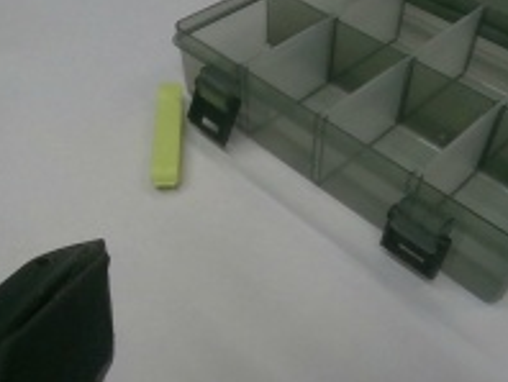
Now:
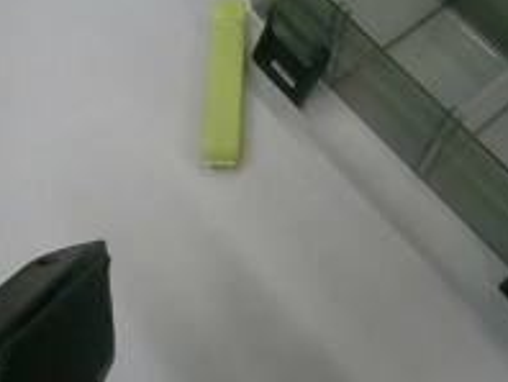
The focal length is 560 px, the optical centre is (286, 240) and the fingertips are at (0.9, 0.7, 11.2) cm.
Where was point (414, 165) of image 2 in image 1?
[309, 174]
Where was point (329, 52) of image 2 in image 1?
[239, 100]
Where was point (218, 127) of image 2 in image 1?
[162, 159]
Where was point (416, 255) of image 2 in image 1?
[318, 234]
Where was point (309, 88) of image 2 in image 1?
[228, 129]
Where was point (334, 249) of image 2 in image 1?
[254, 236]
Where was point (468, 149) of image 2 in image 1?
[336, 138]
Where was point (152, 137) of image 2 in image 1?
[113, 175]
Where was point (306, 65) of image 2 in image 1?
[224, 111]
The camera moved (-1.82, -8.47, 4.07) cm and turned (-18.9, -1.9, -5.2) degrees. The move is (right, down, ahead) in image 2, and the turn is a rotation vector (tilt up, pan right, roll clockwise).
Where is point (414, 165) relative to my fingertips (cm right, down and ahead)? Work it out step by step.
Same point in image 1: (309, 174)
Lens distortion: small
Without the rotation = (309, 174) rotated by (18.9, 1.9, 5.2) degrees = (347, -25)
Disparity in y = -25 - 165 = -190 px
Pixels from centre = -25 - 240 = -265 px
Depth = (focal length · move down - pixels from centre · move ahead) / disparity = (560 · (-8.47) - (-265) · 4.07) / (-190) = (-4743.2 - (-1078.55)) / (-190) = -3664.65 / (-190) = 19.3 cm
Right of the camera = (x - centre x) · depth / focal length = (414 - 286) · 19.3 / 560 = 4.4 cm
Down from the camera = (y - centre y) · depth / focal length = (165 - 240) · 19.3 / 560 = -2.6 cm
From the fingertips = (right, down, depth) - fingertips = (4.4, -2.6, 19.3) - (0.9, 0.7, 11.2) = (3.5, -3.3, 8.1) cm
If I closed now, would that point be between the fingertips? no
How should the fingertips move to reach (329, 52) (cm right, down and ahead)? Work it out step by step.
Same point in image 1: (239, 100)
Lens distortion: small
Without the rotation = (239, 100) rotated by (18.9, 1.9, 5.2) degrees = (276, -126)
Disparity in y = -126 - 52 = -178 px
Pixels from centre = -126 - 240 = -366 px
Depth = (focal length · move down - pixels from centre · move ahead) / disparity = (560 · (-8.47) - (-366) · 4.07) / (-178) = (-4743.2 - (-1489.62)) / (-178) = -3253.58 / (-178) = 18.3 cm
Right of the camera = (x - centre x) · depth / focal length = (329 - 286) · 18.3 / 560 = 1.4 cm
Down from the camera = (y - centre y) · depth / focal length = (52 - 240) · 18.3 / 560 = -6.1 cm
From the fingertips = (right, down, depth) - fingertips = (1.4, -6.1, 18.3) - (0.9, 0.7, 11.2) = (0.5, -6.8, 7.1) cm
If I closed now, would that point be between the fingertips? no
